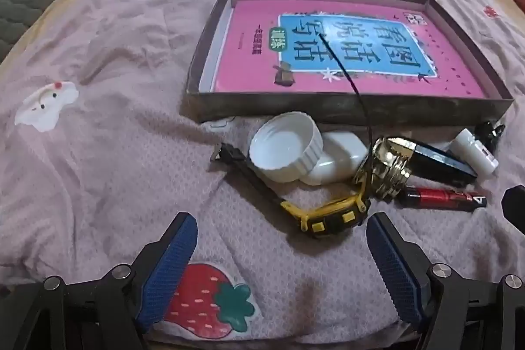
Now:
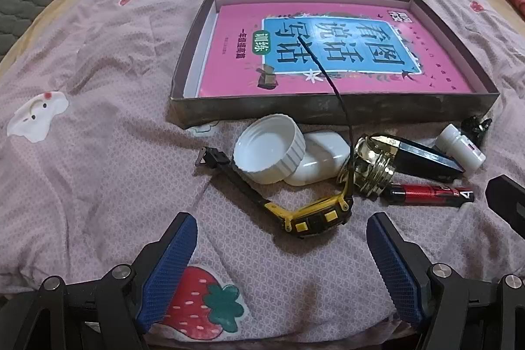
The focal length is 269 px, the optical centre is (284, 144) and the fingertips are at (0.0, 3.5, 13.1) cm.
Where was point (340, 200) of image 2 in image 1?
[358, 201]
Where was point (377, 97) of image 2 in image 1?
[393, 99]
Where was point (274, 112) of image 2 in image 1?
[292, 110]
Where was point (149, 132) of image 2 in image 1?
[162, 125]
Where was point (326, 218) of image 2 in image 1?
[344, 219]
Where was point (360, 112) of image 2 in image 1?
[377, 114]
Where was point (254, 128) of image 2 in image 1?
[270, 125]
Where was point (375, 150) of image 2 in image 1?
[392, 152]
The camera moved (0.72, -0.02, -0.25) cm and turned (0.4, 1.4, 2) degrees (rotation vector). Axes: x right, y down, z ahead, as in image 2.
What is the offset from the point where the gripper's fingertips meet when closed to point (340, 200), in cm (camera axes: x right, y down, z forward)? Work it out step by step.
Match in image 1: (358, 201)
Lens distortion: too large to triangulate
Estimated depth ≈ 15.5 cm
Right of the camera ≈ 3.4 cm
Down from the camera ≈ 3.3 cm
From the fingertips = (right, down, depth) − fingertips = (3.4, 3.3, 15.5) − (0.0, 3.5, 13.1) = (3.4, -0.2, 2.4) cm
Between the fingers? no
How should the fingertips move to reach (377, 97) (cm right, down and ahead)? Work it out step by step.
Match in image 1: (393, 99)
Lens distortion: small
Corrected for the turn = (393, 99) rotated by (-0.4, -1.4, -2) degrees = (384, 98)
Disparity in x = 384 − 377 = 7 px, too small to triangulate
Estimated depth ≈ 19.5 cm
Right of the camera ≈ 7.1 cm
Down from the camera ≈ -3.6 cm
From the fingertips = (right, down, depth) − fingertips = (7.1, -3.6, 19.5) − (0.0, 3.5, 13.1) = (7.1, -7.1, 6.4) cm
Between the fingers? no
